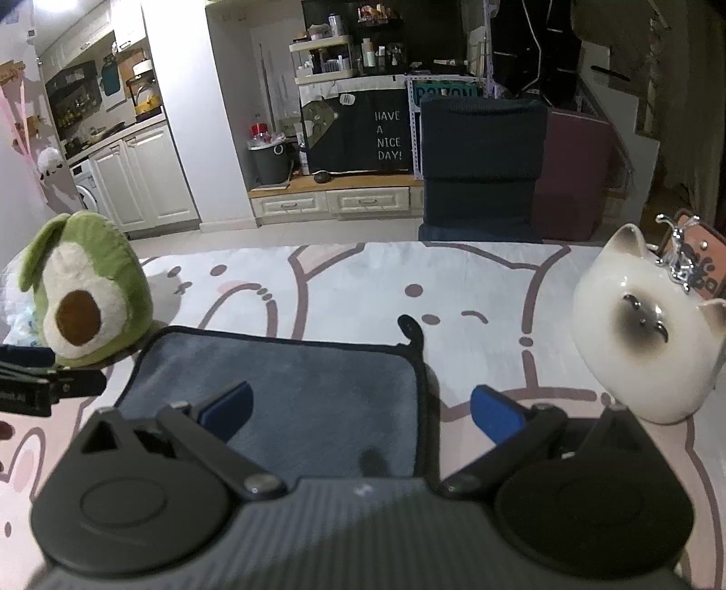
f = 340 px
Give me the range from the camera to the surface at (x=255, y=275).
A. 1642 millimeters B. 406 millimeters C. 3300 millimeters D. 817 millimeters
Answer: B
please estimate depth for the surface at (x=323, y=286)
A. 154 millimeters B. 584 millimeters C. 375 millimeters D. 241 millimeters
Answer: C
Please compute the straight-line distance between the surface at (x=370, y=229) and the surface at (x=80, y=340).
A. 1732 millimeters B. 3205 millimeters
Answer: A
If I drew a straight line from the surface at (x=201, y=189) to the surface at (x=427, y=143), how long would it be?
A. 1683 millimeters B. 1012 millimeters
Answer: A
